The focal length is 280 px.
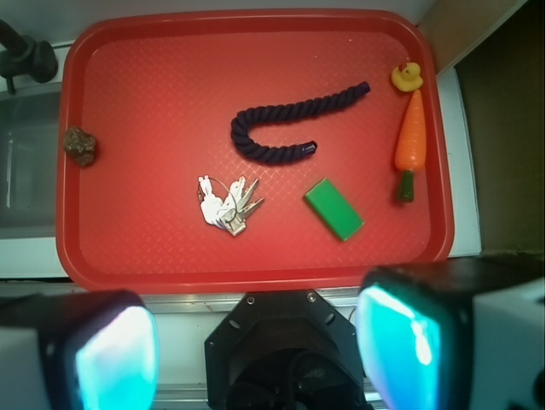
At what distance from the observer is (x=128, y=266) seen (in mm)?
286

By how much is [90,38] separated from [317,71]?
261 millimetres

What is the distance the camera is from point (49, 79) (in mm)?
313

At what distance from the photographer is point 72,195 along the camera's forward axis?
0.285 m

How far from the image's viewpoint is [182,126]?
0.987ft

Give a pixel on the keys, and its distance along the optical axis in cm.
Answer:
(229, 206), 29.2 cm

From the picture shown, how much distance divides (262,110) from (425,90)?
18.3cm

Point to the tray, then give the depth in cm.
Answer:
(154,257), 28.7 cm

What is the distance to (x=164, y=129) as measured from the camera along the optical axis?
0.300 m

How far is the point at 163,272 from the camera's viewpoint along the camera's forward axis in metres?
0.287

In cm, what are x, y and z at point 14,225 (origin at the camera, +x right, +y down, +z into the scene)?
(-27.7, 1.9, 29.6)

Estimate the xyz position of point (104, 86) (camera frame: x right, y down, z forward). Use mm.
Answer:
(-174, -137, 304)

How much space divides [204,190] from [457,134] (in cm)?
29.8

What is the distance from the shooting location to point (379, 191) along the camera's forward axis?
300 mm

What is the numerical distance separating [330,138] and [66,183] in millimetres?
282

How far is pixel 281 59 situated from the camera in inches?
12.22
